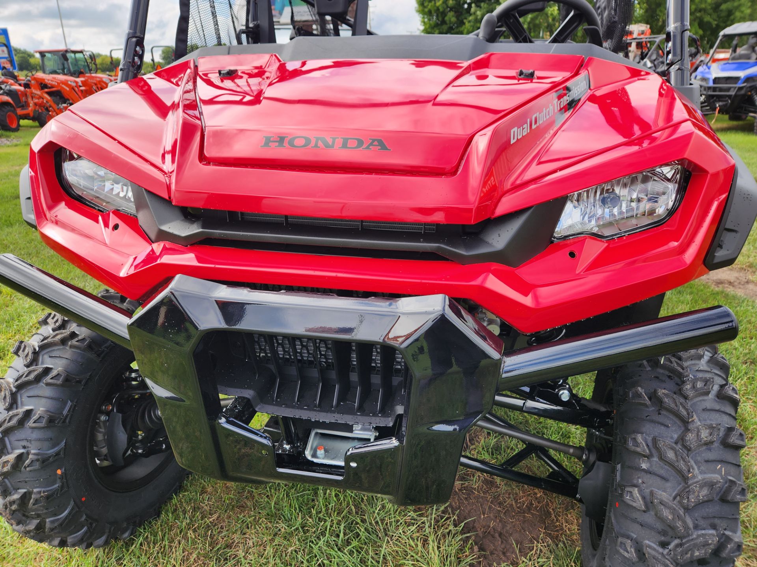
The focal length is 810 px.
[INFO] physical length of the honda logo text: 0.24m.
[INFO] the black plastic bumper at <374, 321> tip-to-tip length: 0.63m.
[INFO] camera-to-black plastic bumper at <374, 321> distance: 1.35m.
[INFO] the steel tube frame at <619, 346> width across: 0.06m.
